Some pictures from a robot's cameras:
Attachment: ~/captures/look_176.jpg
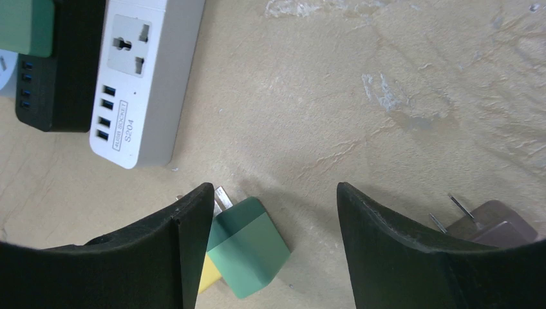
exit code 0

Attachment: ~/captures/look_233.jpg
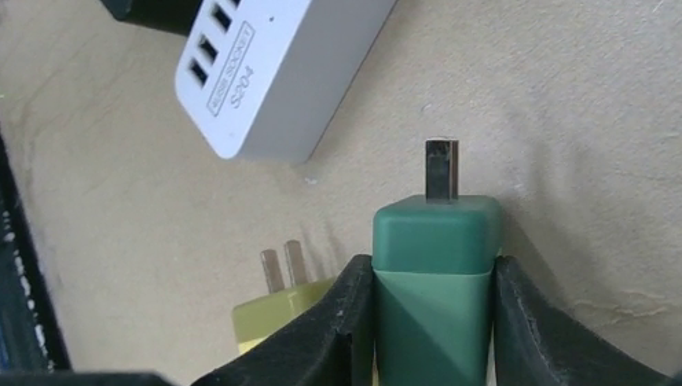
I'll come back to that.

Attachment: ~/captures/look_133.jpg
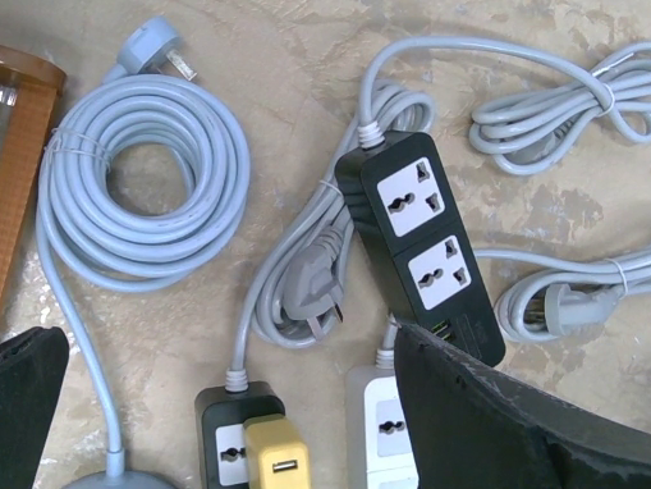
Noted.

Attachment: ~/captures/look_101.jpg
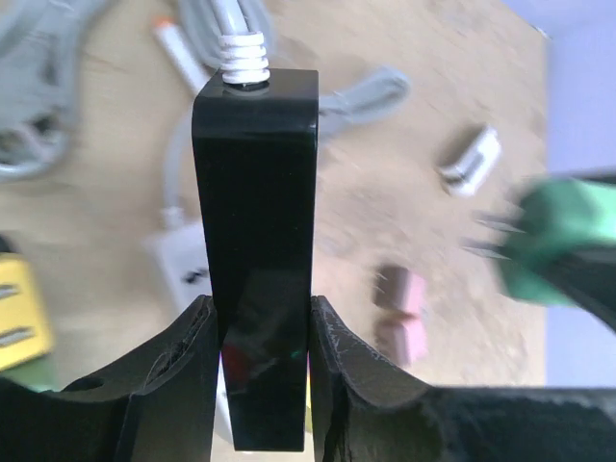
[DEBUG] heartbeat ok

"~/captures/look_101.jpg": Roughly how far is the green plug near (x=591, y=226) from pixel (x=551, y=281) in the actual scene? Roughly 2 cm
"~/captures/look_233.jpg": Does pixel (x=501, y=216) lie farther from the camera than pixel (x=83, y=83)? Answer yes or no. No
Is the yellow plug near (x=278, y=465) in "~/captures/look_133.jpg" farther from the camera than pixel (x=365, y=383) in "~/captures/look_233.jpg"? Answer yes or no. Yes
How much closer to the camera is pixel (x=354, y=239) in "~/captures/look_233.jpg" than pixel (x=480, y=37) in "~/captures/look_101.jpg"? 34 cm
